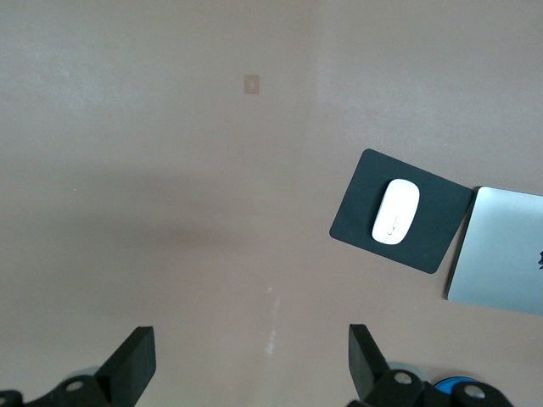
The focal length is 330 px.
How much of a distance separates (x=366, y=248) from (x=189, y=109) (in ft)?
1.249

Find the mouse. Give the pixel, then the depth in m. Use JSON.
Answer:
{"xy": [396, 211], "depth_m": 0.537}

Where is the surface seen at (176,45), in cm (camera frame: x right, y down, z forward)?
(-15.2, -25.4, 51.2)

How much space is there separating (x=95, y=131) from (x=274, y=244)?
0.353 m

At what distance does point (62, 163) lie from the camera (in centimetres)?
54.9

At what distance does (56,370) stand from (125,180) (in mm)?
403

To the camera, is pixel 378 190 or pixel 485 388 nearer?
pixel 485 388

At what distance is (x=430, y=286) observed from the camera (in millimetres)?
590

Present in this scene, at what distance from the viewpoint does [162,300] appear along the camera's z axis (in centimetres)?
59.8

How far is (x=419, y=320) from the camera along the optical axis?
60.3cm

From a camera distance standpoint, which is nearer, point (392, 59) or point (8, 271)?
point (392, 59)

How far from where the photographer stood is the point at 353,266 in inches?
22.96

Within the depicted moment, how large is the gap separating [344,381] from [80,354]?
1.671 ft

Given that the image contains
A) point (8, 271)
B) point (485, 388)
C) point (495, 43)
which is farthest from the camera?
point (8, 271)

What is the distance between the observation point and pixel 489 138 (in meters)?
0.538

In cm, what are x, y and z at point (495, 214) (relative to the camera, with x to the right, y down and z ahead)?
(37.7, 1.3, 55.4)

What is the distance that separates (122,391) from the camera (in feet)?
0.390

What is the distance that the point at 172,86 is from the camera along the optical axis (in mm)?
524
